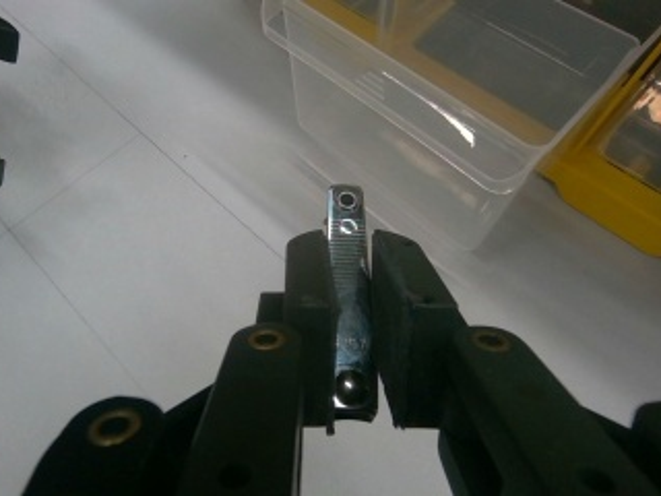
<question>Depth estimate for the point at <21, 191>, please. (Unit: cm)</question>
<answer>25.1 cm</answer>
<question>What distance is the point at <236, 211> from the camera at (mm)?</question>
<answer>247 mm</answer>
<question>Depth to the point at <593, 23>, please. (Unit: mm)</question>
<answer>165 mm</answer>
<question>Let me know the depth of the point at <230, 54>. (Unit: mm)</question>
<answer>300 mm</answer>
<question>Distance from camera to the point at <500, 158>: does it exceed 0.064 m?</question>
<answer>Yep</answer>
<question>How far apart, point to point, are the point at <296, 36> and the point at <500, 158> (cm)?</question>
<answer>9.4 cm</answer>
